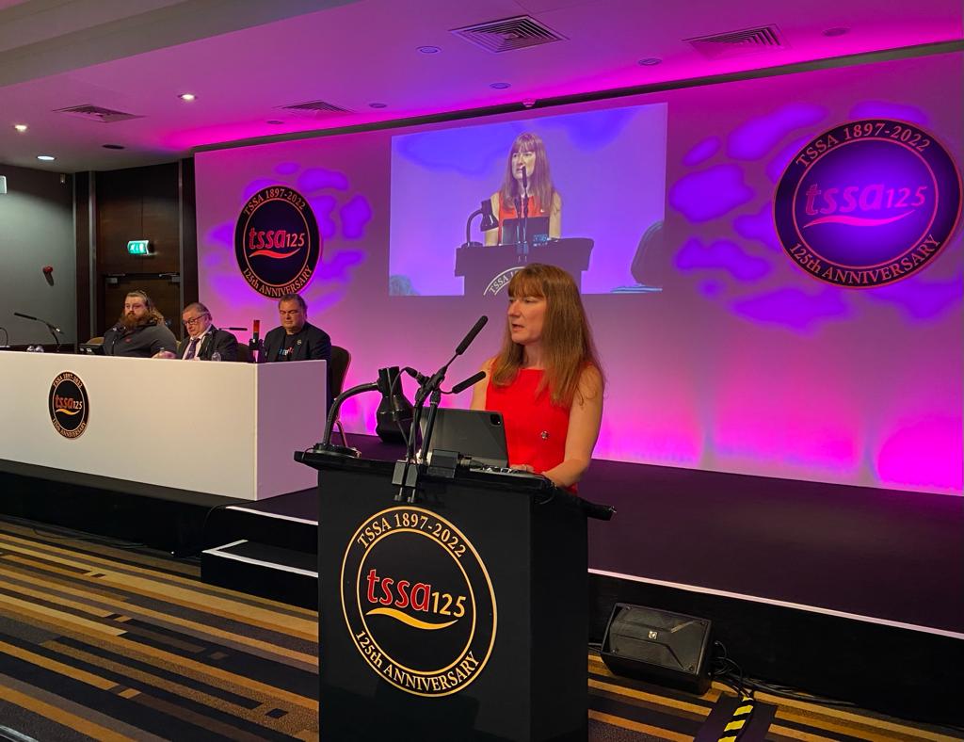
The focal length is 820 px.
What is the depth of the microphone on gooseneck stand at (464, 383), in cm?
188.6
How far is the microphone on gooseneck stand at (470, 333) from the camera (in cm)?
191.5
